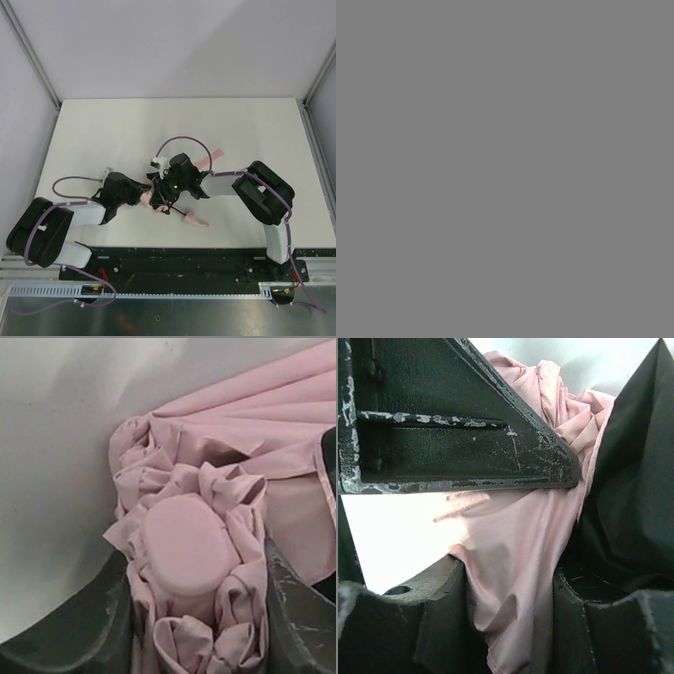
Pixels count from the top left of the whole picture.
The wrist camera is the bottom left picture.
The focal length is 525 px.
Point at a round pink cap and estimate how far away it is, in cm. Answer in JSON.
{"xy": [180, 548], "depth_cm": 11.6}
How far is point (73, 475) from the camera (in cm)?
13.3
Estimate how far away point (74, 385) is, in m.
0.12
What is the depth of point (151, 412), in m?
0.15
